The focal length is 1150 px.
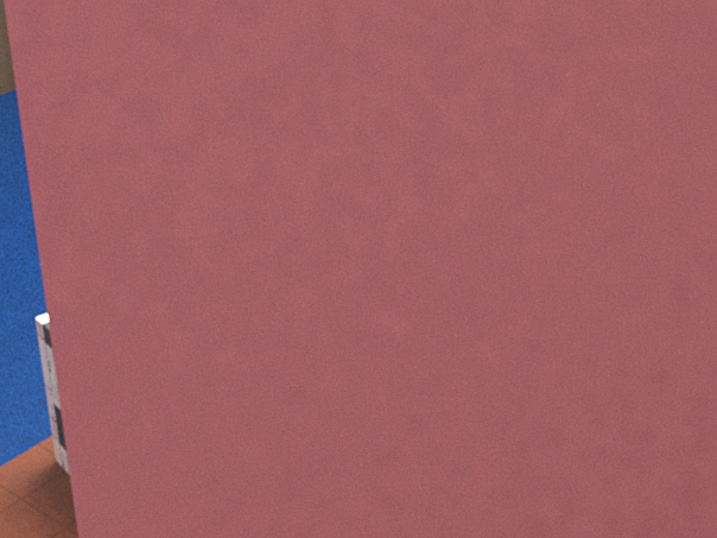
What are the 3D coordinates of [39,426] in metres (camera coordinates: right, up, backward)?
(-0.640, -0.317, -2.275)

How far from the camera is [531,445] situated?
0.991 ft

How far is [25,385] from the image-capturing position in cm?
240.3

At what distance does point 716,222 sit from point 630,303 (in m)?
0.028

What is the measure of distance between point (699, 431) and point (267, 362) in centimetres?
11.4

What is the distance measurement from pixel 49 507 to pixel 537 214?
0.594 metres

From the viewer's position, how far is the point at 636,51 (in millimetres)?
247

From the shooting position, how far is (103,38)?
0.928 feet

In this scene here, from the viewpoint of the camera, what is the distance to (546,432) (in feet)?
0.980

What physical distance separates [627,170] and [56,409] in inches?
23.79

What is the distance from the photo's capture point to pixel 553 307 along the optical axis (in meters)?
0.281

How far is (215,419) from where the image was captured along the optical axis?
33.0cm

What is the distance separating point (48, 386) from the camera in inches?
30.99

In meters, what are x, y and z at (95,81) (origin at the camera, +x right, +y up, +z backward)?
(-0.067, 0.048, -0.289)

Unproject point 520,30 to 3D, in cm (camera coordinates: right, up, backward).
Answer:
(3.5, 5.2, -25.2)

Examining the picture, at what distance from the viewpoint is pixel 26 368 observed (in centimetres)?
245.9

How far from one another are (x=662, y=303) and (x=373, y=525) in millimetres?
111
